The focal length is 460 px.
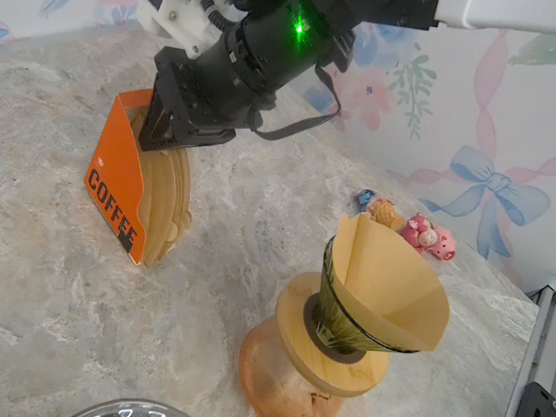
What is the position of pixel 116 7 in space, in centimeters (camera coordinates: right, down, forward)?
(-26.4, -30.4, 72.2)

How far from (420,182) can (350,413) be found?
1.500ft

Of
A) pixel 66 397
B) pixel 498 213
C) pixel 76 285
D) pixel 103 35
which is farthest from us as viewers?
pixel 498 213

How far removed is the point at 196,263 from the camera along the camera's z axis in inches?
19.55

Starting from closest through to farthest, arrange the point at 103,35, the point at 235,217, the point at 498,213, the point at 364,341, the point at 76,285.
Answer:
1. the point at 364,341
2. the point at 76,285
3. the point at 235,217
4. the point at 103,35
5. the point at 498,213

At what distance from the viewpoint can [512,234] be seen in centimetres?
77.7

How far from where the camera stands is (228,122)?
390 mm

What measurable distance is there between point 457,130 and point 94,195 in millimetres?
561

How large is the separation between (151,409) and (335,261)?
0.172 m

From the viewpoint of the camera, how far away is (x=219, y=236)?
0.536m

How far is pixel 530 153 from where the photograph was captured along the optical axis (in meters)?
0.722

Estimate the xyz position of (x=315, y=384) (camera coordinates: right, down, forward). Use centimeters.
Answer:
(2.6, 12.5, 35.9)

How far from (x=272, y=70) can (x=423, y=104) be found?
0.497 metres

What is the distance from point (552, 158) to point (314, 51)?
0.522m

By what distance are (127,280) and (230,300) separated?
0.109m

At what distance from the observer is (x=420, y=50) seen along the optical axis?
753 millimetres

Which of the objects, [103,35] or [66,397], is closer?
[66,397]

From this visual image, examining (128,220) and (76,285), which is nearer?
(76,285)

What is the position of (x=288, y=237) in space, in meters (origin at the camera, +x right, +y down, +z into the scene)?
(0.009, 0.034, 0.586)

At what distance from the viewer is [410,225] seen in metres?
0.655

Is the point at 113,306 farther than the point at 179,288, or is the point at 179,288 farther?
the point at 179,288

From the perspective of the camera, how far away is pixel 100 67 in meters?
0.628

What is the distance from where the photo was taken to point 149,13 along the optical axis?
1.317 ft
